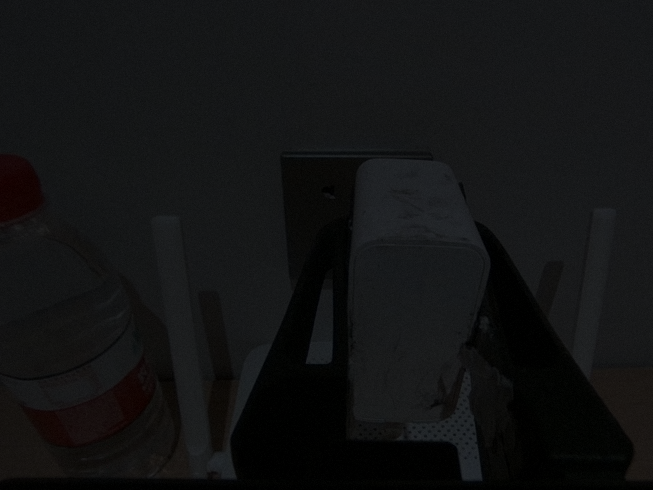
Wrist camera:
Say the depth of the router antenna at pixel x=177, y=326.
0.236 m
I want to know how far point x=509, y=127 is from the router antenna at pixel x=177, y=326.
0.216 m
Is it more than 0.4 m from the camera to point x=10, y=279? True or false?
False
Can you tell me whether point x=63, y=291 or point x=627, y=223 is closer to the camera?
Point x=63, y=291
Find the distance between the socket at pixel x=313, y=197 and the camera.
0.260 m
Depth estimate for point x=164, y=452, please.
0.289 m
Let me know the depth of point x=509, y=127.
0.249 m
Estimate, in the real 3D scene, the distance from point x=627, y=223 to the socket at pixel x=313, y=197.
0.216 m
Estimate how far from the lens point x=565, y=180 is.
0.265 m
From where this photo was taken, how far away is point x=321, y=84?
0.240 m
